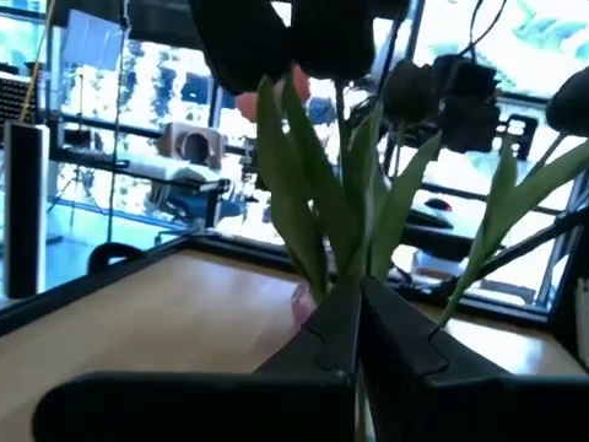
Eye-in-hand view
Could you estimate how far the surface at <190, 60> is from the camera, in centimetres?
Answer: 345 cm.
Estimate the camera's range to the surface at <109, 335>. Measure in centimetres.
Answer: 47 cm.
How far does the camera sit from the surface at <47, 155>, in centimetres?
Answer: 205 cm.
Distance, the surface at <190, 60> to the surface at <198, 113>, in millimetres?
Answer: 437 mm.
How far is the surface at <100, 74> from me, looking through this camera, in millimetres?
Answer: 3521 mm.
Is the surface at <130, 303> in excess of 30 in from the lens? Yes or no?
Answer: No.
